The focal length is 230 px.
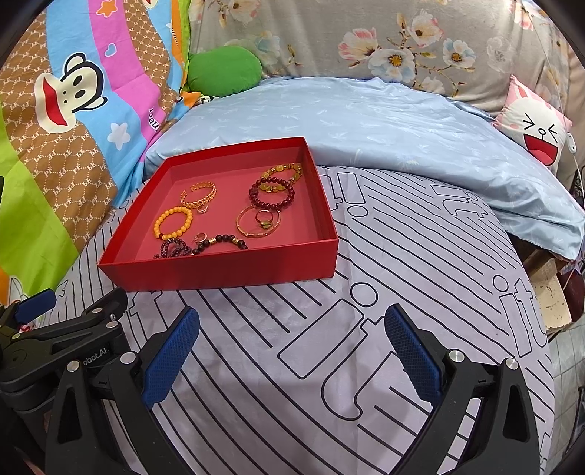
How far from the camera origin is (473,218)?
26.0cm

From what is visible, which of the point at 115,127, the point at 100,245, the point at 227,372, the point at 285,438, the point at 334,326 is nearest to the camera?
the point at 285,438

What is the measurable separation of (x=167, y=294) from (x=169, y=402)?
0.110 meters

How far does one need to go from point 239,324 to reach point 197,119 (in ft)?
1.887

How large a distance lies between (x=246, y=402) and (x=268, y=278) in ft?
0.357

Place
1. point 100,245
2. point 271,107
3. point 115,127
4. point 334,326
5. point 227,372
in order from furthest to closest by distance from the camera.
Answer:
point 271,107, point 115,127, point 100,245, point 334,326, point 227,372

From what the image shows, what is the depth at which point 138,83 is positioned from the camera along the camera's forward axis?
0.380 metres

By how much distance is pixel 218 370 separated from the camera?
153 millimetres

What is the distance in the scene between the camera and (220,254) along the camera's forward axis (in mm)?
173

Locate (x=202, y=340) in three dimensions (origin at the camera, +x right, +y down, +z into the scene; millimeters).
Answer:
(-77, 87, 171)

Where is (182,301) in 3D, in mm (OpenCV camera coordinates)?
(-107, 61, 199)

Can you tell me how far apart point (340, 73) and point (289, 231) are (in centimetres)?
99.6

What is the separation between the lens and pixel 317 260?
0.618 feet

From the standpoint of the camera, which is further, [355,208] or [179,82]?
[179,82]

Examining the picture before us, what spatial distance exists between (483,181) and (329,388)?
0.419 metres

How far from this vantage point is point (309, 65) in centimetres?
85.0

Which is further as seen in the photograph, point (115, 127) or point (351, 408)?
point (115, 127)

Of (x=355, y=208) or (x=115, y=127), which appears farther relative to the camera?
(x=115, y=127)

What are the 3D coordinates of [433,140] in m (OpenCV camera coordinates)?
(0.295, -0.206, 0.385)

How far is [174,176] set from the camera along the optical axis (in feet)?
1.181

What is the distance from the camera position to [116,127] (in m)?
0.324

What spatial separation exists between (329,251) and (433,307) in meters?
0.114

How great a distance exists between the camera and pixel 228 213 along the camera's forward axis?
290 millimetres
